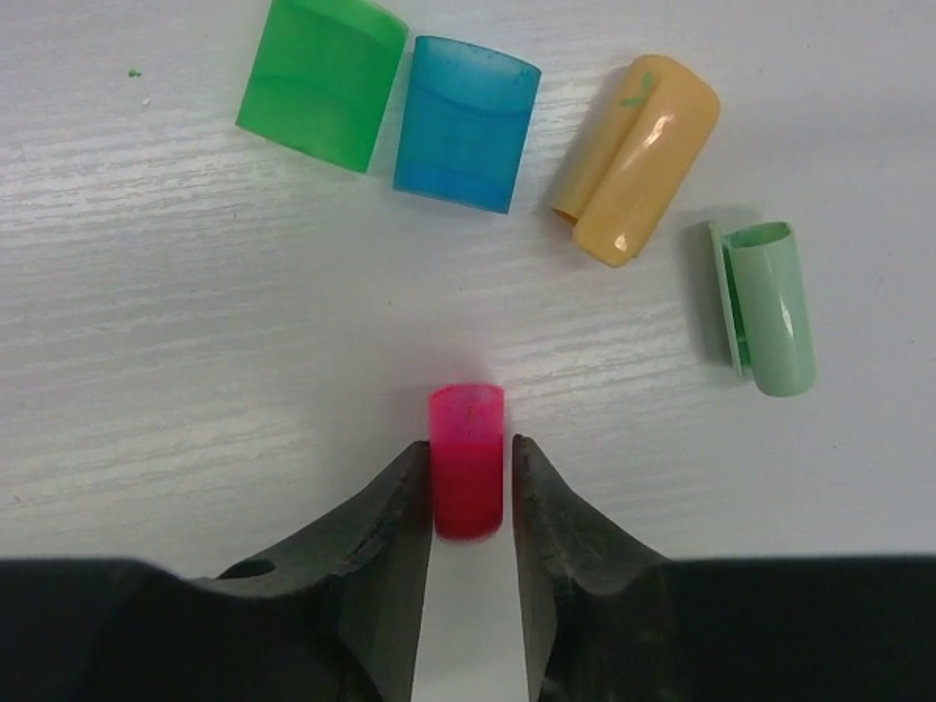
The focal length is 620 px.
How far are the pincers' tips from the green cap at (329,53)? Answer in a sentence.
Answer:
The green cap at (329,53) is located 9.1 cm from the end effector's fingertips.
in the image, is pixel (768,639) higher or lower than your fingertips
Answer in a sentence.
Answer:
In the image, pixel (768,639) appears lower than the fingertips.
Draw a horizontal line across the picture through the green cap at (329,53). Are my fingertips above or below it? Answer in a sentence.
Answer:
The fingertips appear below the green cap at (329,53) in the picture.
